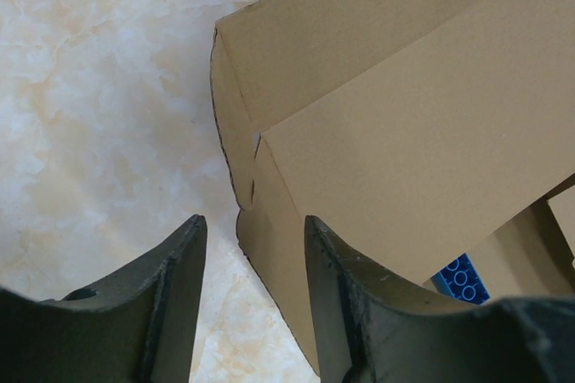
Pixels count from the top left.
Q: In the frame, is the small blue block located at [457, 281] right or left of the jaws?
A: Right
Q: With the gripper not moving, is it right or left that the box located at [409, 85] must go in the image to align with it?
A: Left
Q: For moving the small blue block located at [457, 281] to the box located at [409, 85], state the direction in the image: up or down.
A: Up
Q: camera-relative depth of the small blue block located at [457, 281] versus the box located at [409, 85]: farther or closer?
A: Farther
